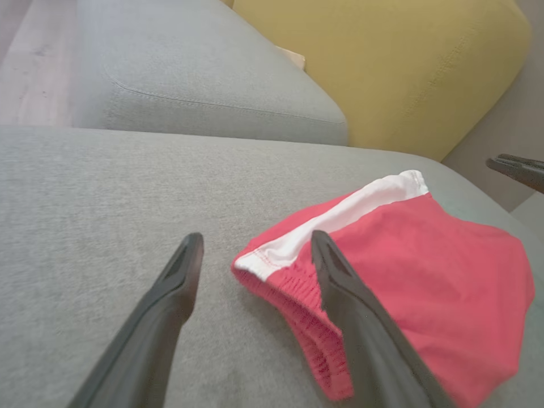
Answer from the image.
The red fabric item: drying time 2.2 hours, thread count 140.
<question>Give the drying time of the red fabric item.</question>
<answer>2.2 hours</answer>
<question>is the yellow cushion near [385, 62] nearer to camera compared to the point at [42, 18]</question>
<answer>yes</answer>
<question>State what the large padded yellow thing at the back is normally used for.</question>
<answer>Leaning back on for comfort</answer>
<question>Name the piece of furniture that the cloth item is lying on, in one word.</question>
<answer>Sofa</answer>
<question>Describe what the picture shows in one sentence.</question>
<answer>A gripper's two dark fingers reach towards a folded red cloth with a white band on a grey upholstered seat, with a yellow cushion behind.</answer>
